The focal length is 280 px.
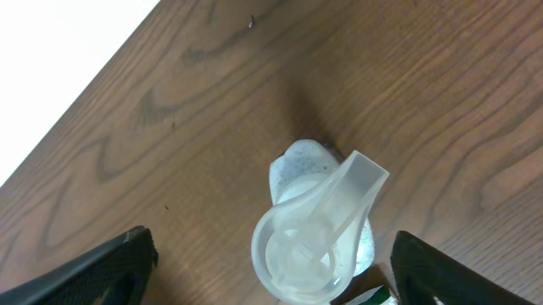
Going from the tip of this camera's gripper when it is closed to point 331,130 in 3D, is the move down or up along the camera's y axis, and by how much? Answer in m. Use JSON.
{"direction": "up", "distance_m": 0.053}

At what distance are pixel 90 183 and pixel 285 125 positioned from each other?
240 mm

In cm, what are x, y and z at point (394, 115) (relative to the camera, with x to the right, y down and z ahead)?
(10.6, -3.0, 23.0)

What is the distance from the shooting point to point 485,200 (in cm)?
21.4

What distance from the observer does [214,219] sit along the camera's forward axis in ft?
0.909

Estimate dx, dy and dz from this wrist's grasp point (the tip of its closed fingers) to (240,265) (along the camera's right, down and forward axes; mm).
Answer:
(-28, 78, 176)

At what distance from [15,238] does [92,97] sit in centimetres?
21.6

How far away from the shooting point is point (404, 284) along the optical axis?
87mm

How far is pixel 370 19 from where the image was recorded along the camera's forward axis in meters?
0.234

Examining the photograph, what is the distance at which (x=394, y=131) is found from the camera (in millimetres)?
231

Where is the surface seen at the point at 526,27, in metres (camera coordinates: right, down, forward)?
(0.193, -0.093, 0.205)

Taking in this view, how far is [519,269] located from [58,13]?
0.525 m

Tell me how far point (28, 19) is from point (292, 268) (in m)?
0.441

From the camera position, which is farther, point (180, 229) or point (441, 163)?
point (180, 229)

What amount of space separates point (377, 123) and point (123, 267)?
0.215 m

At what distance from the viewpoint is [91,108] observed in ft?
1.035

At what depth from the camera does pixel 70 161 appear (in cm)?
32.5

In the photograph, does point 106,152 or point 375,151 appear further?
point 106,152

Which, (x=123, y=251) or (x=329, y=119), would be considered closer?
(x=123, y=251)

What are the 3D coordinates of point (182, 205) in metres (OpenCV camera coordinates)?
(-0.090, 0.057, 0.286)

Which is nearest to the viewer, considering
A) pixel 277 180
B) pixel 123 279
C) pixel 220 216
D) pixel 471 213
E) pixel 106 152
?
pixel 123 279

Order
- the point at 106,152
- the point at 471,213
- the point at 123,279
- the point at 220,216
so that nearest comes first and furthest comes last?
the point at 123,279
the point at 471,213
the point at 220,216
the point at 106,152

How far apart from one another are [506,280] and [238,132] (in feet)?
0.822

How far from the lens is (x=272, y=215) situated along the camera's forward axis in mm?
95

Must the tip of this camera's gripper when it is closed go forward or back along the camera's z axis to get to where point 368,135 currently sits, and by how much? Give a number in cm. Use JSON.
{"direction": "forward", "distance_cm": 14.2}

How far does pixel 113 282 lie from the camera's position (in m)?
0.071

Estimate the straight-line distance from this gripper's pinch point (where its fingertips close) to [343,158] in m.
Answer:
0.164
